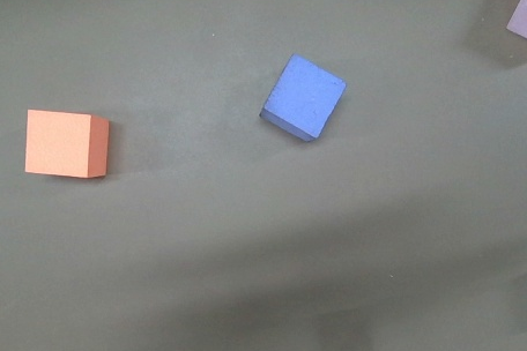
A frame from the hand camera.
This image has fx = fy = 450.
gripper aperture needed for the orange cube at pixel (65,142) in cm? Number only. 7.7
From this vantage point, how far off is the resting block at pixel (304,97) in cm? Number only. 41.7
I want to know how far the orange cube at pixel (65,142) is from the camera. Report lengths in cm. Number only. 41.9
